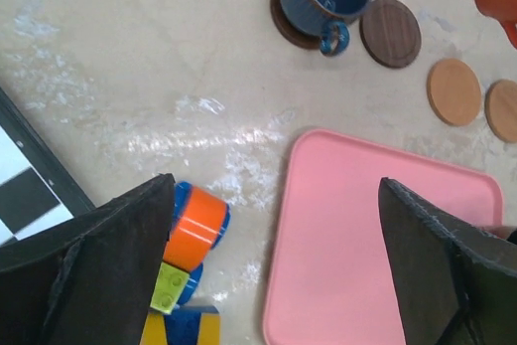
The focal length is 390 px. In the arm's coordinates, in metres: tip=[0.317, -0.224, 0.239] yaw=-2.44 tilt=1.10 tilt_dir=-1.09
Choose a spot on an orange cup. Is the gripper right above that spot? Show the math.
Orange cup: at (194, 234)
Spot straight below the gripper: (193, 195)
Gap right in the picture: about 0.000 m
Gap up in the picture: about -0.029 m
Picture right, in the arm's axes = (cos(yaw), sin(yaw)) = (cos(-2.44), sin(-2.44)) = (-0.764, -0.645)
Picture up, in the arm's axes = (-sin(yaw), cos(yaw)) = (0.645, -0.764)
Move = gap right * picture right + gap up * picture up = 0.000 * (-0.764, -0.645) + (-0.029) * (0.645, -0.764) = (-0.019, 0.022) m
New position = tip + move = (0.317, -0.224) + (-0.019, 0.022) = (0.298, -0.202) m
Distance to move = sqrt((-0.019)^2 + 0.022^2) = 0.029 m
Lined up (within 0.02 m)? 0.029 >= 0.02, so no
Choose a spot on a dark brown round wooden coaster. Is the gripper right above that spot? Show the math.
Dark brown round wooden coaster: at (388, 27)
Spot straight below the gripper: (193, 195)
Gap right in the picture: about 0.228 m
Gap up in the picture: about 0.204 m
Picture right, in the arm's axes = (cos(yaw), sin(yaw)) = (cos(-2.44), sin(-2.44)) = (-0.764, -0.645)
Picture up, in the arm's axes = (-sin(yaw), cos(yaw)) = (0.645, -0.764)
Move = gap right * picture right + gap up * picture up = 0.228 * (-0.764, -0.645) + 0.204 * (0.645, -0.764) = (-0.043, -0.303) m
New position = tip + move = (0.317, -0.224) + (-0.043, -0.303) = (0.274, -0.527) m
Distance to move = sqrt((-0.043)^2 + (-0.303)^2) = 0.306 m
Lined up (within 0.02 m)? 0.306 >= 0.02, so no
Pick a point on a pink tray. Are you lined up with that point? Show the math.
Pink tray: at (331, 307)
Spot straight below the gripper: (193, 195)
Gap right in the picture: about 0.151 m
Gap up in the picture: about -0.109 m
Picture right, in the arm's axes = (cos(yaw), sin(yaw)) = (cos(-2.44), sin(-2.44)) = (-0.764, -0.645)
Picture up, in the arm's axes = (-sin(yaw), cos(yaw)) = (0.645, -0.764)
Move = gap right * picture right + gap up * picture up = 0.151 * (-0.764, -0.645) + (-0.109) * (0.645, -0.764) = (-0.186, -0.014) m
New position = tip + move = (0.317, -0.224) + (-0.186, -0.014) = (0.131, -0.238) m
Distance to move = sqrt((-0.186)^2 + (-0.014)^2) = 0.187 m
Lined up (within 0.02 m)? 0.187 >= 0.02, so no
